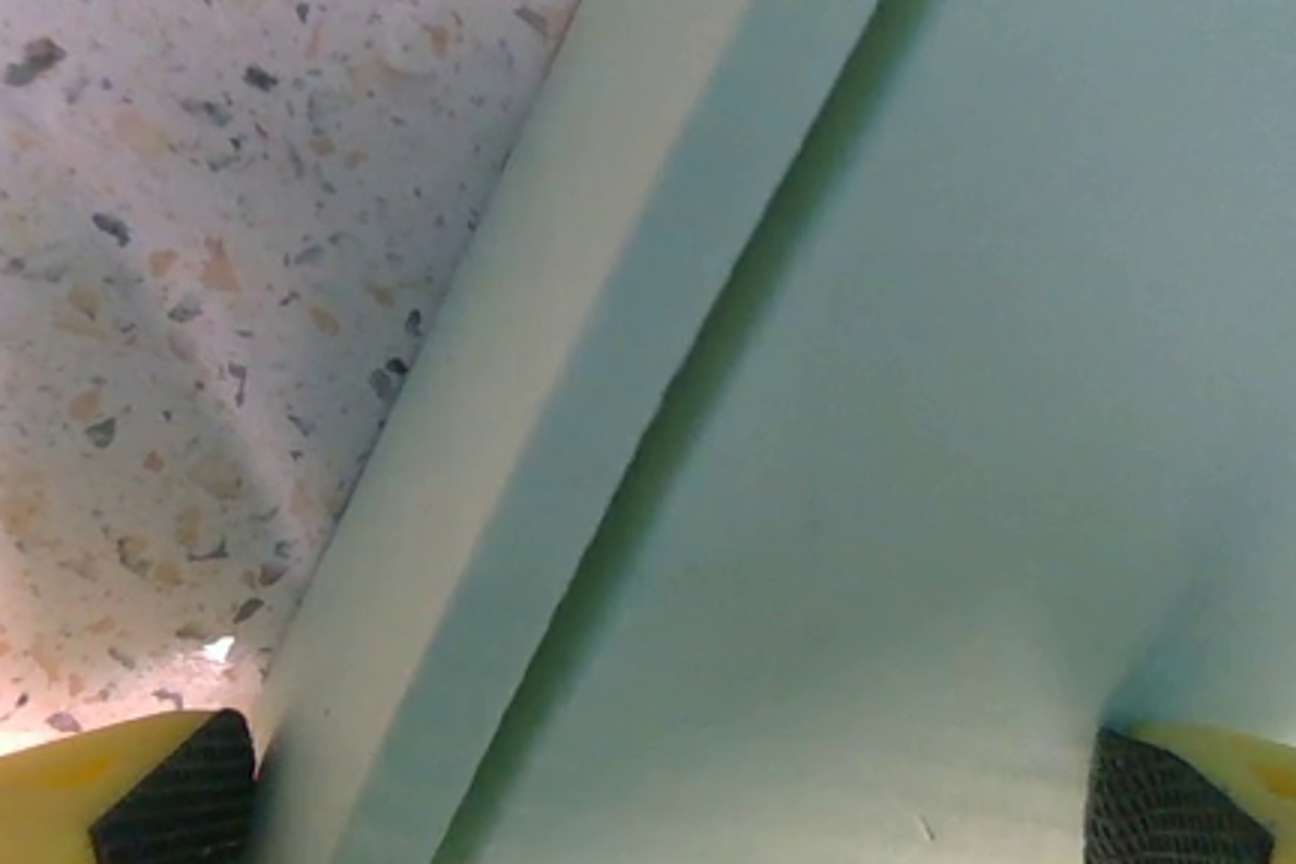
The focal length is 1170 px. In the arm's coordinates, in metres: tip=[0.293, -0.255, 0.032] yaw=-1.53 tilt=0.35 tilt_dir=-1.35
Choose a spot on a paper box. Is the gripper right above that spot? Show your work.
Paper box: pixel (1051, 379)
Going straight down, the gripper lands at: (675, 775)
Offset right in the image ~ 0.026 m
Offset up in the image ~ 0.033 m
Image right, in the arm's axes = (cos(yaw), sin(yaw)) = (cos(-1.53), sin(-1.53)) = (0.041, -0.999)
Image up, in the arm's axes = (-sin(yaw), cos(yaw)) = (0.999, 0.041)
Move = offset right * image right + offset up * image up = 0.026 * (0.041, -0.999) + 0.033 * (0.999, 0.041) = (0.034, -0.025) m
New position = tip + move = (0.293, -0.255) + (0.034, -0.025) = (0.327, -0.280) m
Length of the move = sqrt(0.034**2 + (-0.025)**2) = 0.042 m
Lined up (within 0.02 m)? 0.042 >= 0.02, so no
